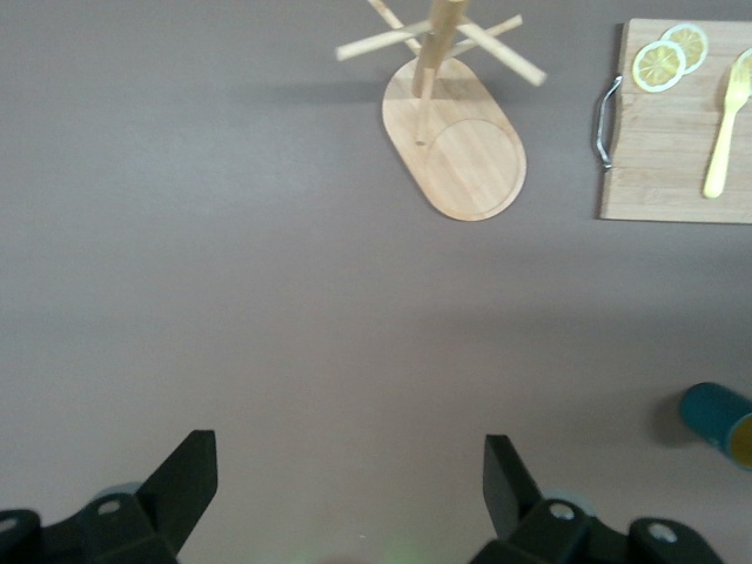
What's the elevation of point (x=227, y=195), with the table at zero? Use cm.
0.0
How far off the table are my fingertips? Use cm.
45.9
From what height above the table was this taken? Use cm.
60.9
